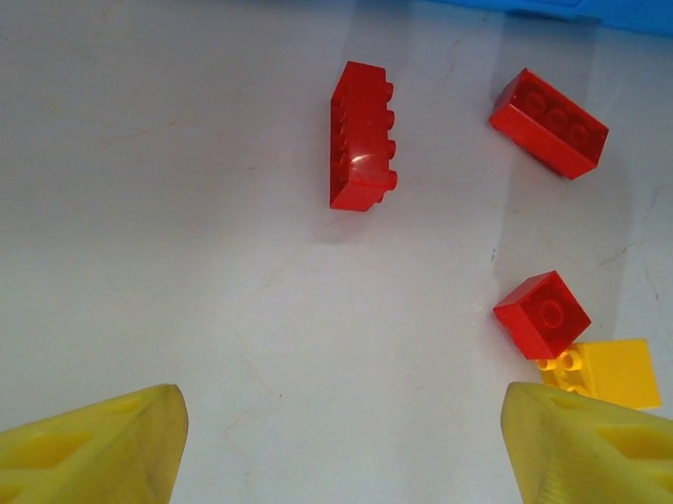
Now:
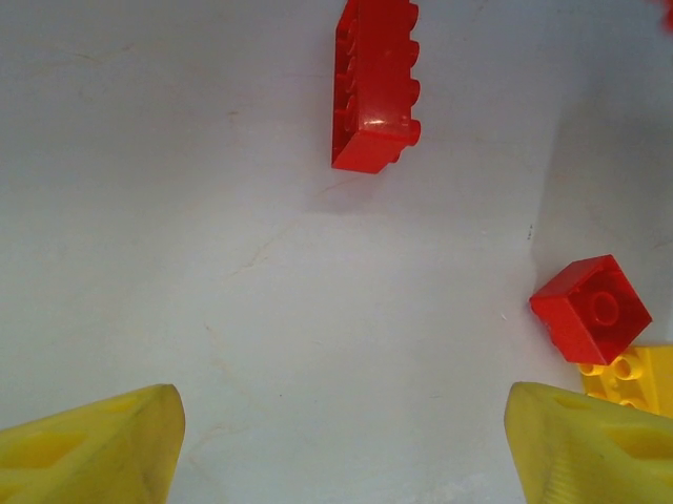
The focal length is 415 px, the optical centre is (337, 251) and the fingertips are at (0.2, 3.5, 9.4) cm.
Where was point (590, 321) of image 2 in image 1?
[540, 325]
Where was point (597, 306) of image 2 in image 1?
[546, 311]
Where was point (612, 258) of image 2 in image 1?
[556, 273]
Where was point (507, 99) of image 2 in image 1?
[469, 150]
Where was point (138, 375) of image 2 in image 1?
[184, 372]
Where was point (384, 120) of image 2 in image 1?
[368, 171]
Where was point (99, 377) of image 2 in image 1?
[156, 374]
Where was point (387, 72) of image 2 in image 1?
[370, 135]
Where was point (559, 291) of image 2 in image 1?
[514, 300]
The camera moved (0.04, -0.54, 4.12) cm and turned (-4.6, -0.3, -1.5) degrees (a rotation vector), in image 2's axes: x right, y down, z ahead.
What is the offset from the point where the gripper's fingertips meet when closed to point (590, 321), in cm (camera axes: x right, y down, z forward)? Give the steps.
Match in image 1: (540, 325)
Lens distortion: small
Without the rotation = (540, 325) rotated by (4.6, 0.3, 1.5) degrees = (539, 296)
Shift in x = 539 - 590 = -51 px
Pixels from centre = 539 - 337 = 202 px
Depth = (focal length * move right - pixels from centre * move ahead) / shift = (415 * 0.04 - 202 * 4.12) / (-51) = (16.6 - 832.24) / (-51) = -815.64 / (-51) = 16.0 cm
Right of the camera: about 9.9 cm
Down from the camera: about 2.8 cm
Offset = (right, down, depth) - fingertips = (9.9, 2.8, 16.0) - (0.2, 3.5, 9.4) = (9.7, -0.7, 6.6) cm
Is that point where the fingertips would close? no
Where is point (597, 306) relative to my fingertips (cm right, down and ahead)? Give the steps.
Match in image 1: (546, 311)
Lens distortion: small
Without the rotation = (546, 311) rotated by (4.6, 0.3, 1.5) degrees = (546, 283)
Shift in x = 546 - 597 = -51 px
Pixels from centre = 546 - 337 = 209 px
Depth = (focal length * move right - pixels from centre * move ahead) / shift = (415 * 0.04 - 209 * 4.12) / (-51) = (16.6 - 861.08) / (-51) = -844.48 / (-51) = 16.6 cm
Right of the camera: about 10.6 cm
Down from the camera: about 2.2 cm
Offset = (right, down, depth) - fingertips = (10.6, 2.2, 16.6) - (0.2, 3.5, 9.4) = (10.4, -1.3, 7.2) cm
Is that point where the fingertips would close? no
